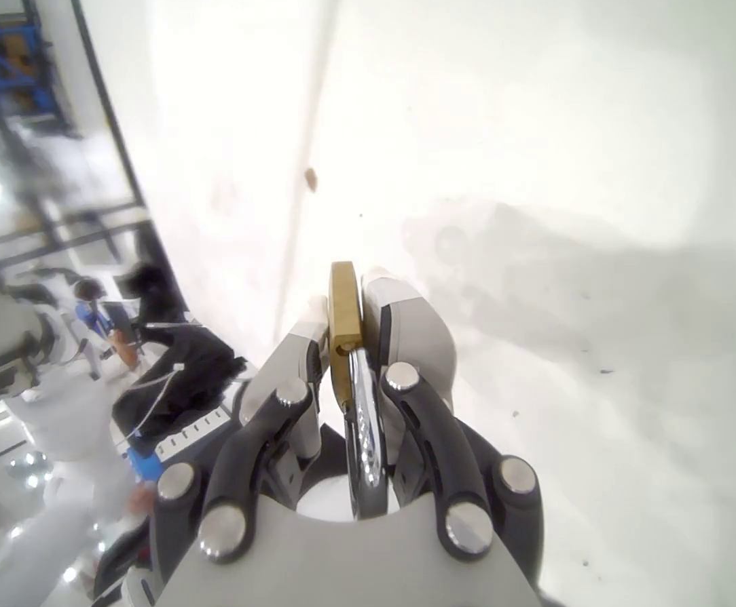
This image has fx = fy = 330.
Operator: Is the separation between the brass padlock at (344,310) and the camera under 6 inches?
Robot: yes
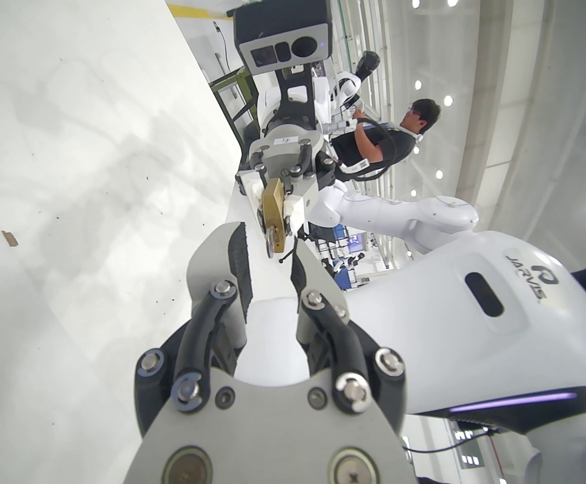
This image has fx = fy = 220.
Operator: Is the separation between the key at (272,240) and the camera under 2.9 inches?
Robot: no
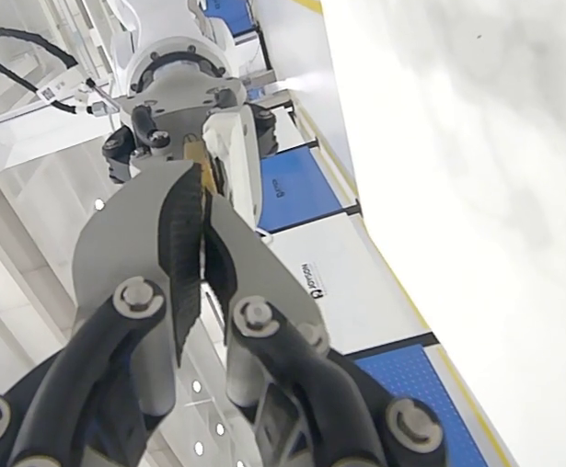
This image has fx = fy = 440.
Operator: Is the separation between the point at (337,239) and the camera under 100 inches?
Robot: no
